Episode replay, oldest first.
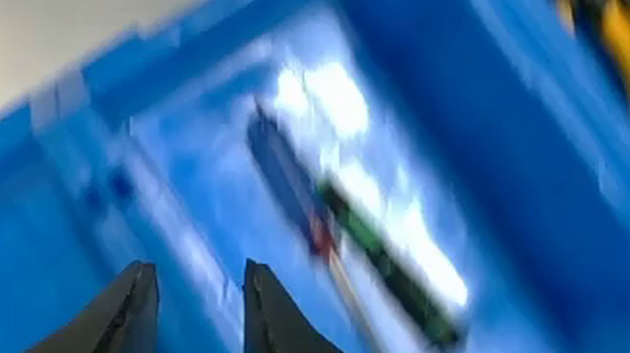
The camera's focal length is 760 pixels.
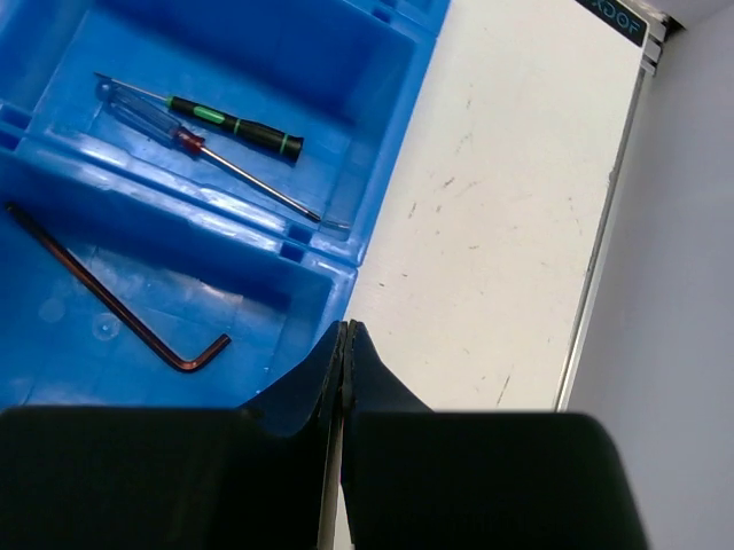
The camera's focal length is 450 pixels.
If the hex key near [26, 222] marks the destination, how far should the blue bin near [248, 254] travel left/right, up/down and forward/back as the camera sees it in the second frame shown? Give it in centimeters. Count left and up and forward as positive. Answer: 15.2, 2.3, 4.2
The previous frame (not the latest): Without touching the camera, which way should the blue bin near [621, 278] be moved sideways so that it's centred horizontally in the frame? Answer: left
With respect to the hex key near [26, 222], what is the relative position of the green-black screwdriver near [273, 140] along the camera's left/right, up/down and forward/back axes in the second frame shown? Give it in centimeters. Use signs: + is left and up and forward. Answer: -14.7, 6.6, 4.6
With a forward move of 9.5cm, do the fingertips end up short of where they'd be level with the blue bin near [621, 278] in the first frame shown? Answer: no
